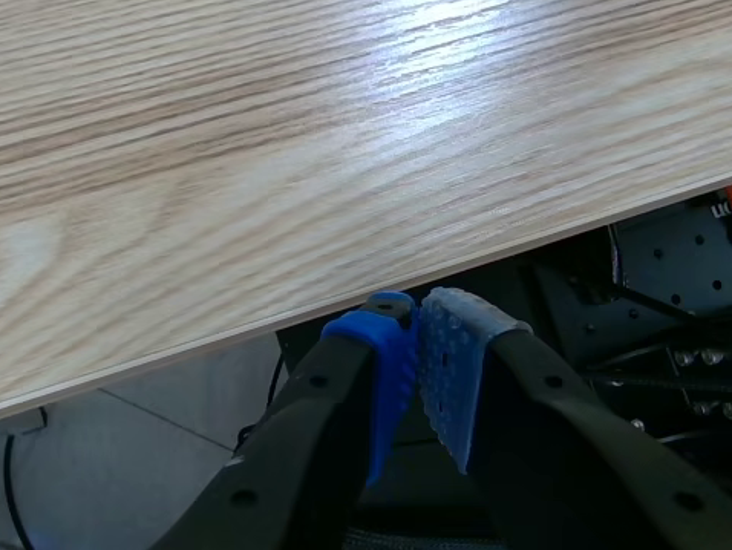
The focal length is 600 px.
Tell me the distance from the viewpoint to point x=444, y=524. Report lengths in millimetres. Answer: 334 mm.
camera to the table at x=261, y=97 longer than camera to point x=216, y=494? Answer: yes
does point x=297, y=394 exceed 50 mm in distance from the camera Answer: yes
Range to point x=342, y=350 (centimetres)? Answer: 10.0 cm from the camera.
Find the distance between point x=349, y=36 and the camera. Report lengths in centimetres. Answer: Estimated at 13.6 cm.
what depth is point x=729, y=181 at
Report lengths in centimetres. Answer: Roughly 14.3 cm.
